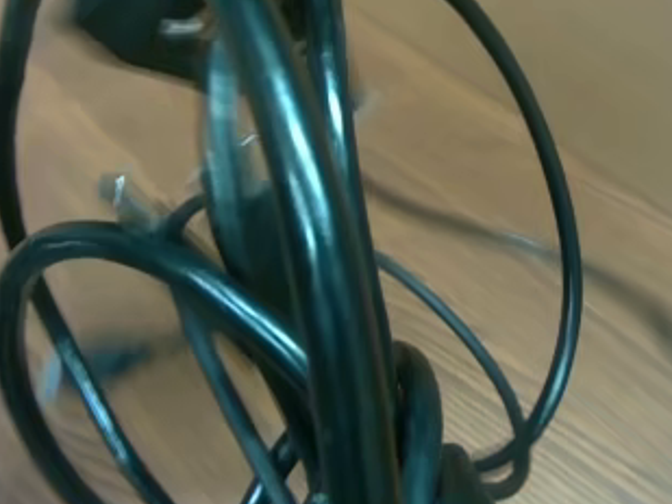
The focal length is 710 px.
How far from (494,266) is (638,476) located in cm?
22.7

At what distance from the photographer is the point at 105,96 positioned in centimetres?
83.8

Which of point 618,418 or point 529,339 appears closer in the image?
point 618,418

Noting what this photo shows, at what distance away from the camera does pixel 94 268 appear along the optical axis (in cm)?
67.8

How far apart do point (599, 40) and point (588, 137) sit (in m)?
0.12

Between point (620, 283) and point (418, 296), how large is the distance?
0.20m

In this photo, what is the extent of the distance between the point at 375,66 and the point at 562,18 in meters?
0.26

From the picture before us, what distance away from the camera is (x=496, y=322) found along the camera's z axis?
24.74 inches

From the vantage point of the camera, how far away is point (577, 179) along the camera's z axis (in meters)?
0.74

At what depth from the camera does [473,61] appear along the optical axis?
829 mm

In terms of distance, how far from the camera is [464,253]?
68.1 cm

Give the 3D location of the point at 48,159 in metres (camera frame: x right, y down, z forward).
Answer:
(-0.296, -0.098, 0.774)

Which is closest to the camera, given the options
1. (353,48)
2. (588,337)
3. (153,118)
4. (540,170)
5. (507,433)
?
(507,433)

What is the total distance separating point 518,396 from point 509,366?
0.03 metres

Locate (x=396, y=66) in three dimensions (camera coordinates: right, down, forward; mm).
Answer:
(79, -233, 873)

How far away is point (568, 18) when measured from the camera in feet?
2.25

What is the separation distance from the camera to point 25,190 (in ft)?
2.45

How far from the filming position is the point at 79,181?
0.75m

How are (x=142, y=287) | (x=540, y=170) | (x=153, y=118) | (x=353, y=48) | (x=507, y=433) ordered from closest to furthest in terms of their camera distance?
1. (x=507, y=433)
2. (x=142, y=287)
3. (x=540, y=170)
4. (x=153, y=118)
5. (x=353, y=48)

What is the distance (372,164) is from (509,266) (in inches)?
7.54

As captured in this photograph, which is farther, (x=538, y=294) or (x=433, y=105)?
(x=433, y=105)

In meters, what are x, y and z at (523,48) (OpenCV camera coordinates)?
(0.208, -0.225, 0.754)

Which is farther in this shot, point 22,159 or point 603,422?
point 22,159
